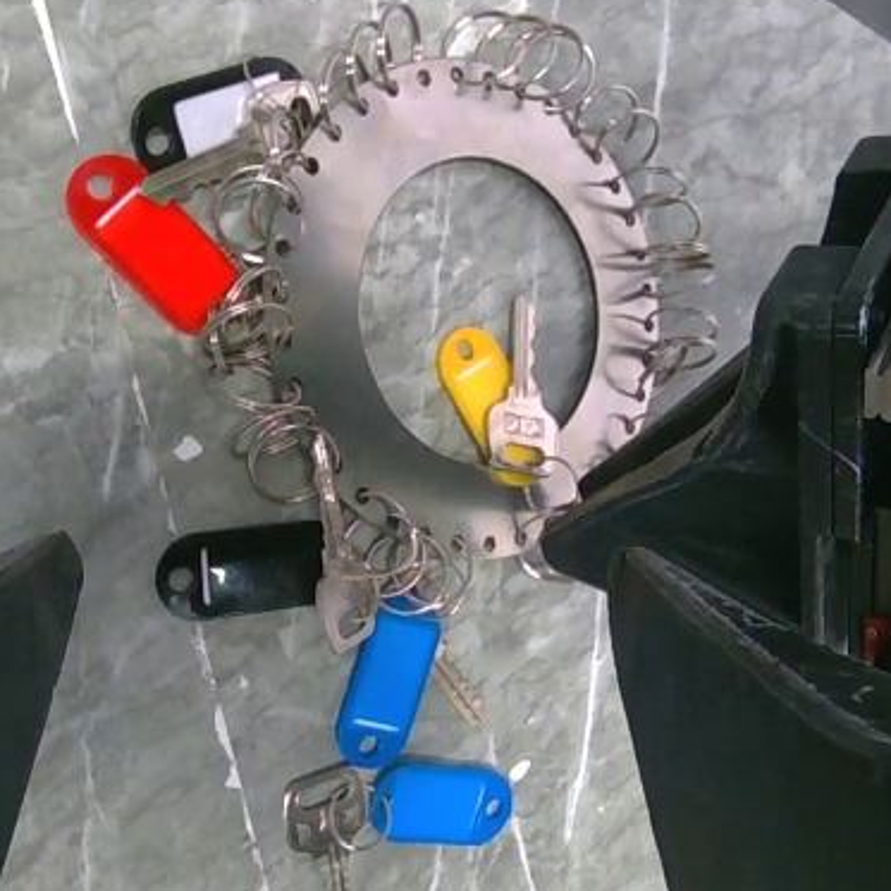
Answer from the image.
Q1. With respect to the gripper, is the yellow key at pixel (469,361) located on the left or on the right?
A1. right

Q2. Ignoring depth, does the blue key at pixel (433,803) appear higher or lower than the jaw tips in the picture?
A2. lower

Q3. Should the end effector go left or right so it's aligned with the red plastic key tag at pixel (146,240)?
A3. left

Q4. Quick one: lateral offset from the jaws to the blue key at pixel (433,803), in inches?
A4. right 0.9 inches

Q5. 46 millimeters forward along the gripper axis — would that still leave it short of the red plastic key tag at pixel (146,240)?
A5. yep

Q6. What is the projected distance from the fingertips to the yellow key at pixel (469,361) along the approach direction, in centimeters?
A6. 10.7 centimeters

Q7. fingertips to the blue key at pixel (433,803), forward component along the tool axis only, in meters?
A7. 0.009 meters

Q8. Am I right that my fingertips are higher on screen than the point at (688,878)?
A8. yep

